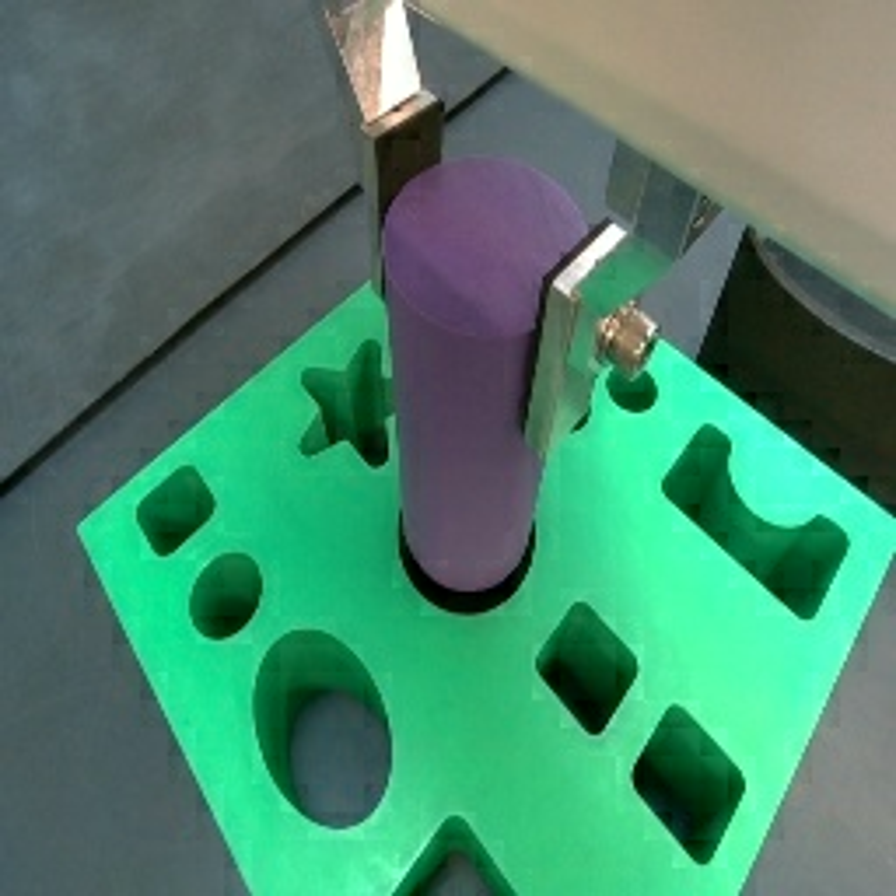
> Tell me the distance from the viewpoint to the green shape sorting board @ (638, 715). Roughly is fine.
About 179 millimetres from the camera.
